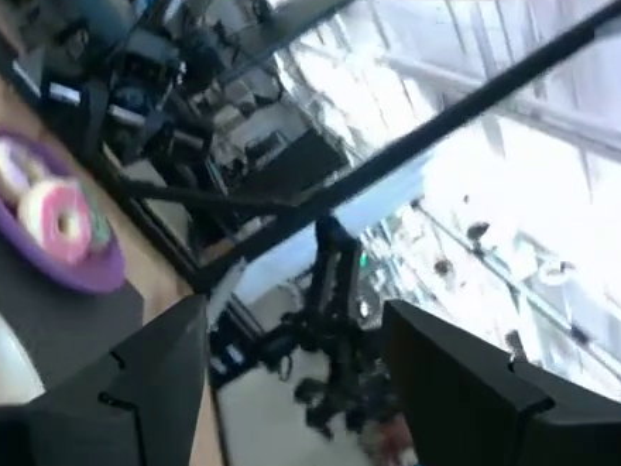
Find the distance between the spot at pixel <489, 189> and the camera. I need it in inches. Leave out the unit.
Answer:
159.7
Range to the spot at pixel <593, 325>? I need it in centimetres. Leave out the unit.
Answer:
392.6
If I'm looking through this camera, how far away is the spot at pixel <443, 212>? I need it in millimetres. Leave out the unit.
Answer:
4120
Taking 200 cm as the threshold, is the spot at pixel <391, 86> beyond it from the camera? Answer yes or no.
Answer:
yes
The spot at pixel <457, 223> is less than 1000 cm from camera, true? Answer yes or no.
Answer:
yes
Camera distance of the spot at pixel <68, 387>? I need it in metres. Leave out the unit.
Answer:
0.060
